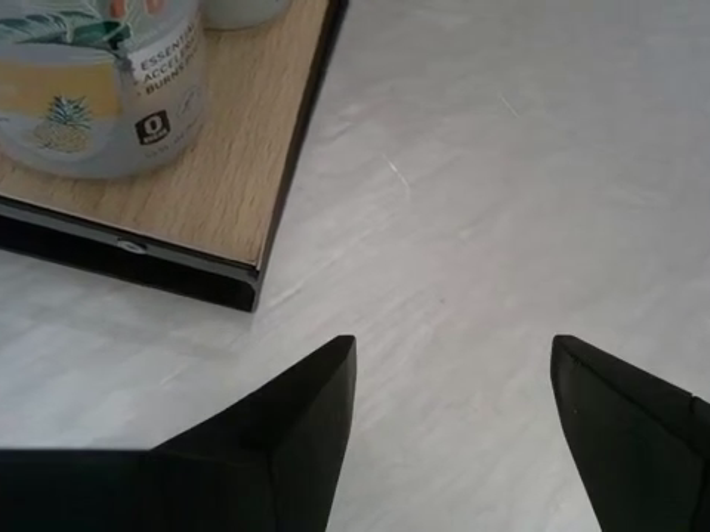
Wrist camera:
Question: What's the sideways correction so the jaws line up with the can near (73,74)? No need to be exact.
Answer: 3 inches left

